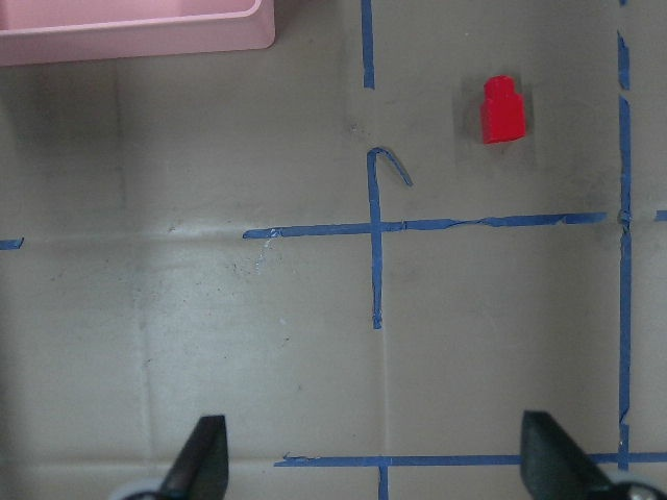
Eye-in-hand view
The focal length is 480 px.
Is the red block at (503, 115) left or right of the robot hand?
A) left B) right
B) right

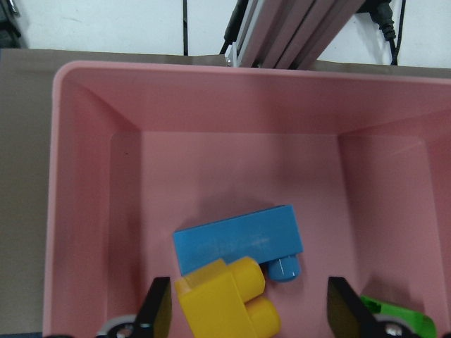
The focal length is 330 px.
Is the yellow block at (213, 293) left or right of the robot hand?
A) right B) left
B) left

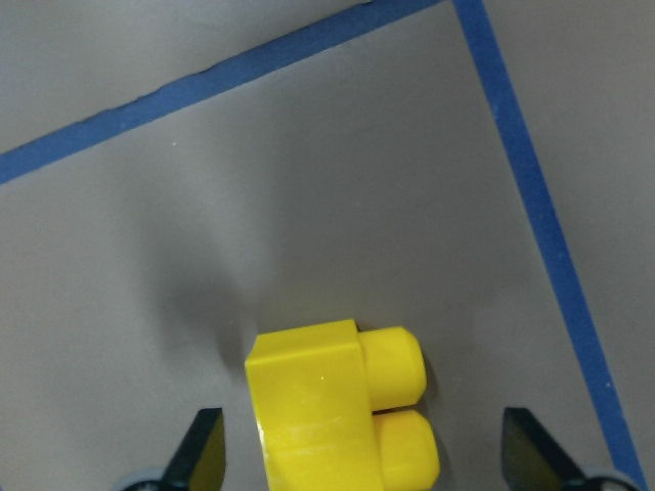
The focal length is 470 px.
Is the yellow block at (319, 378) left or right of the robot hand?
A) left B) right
A) left

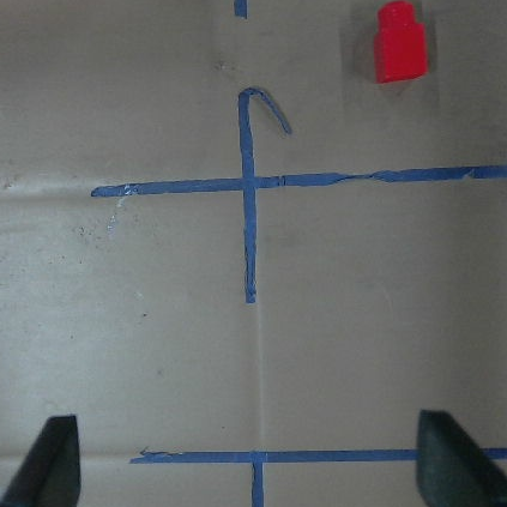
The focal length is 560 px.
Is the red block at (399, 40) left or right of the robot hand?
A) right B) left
A) right

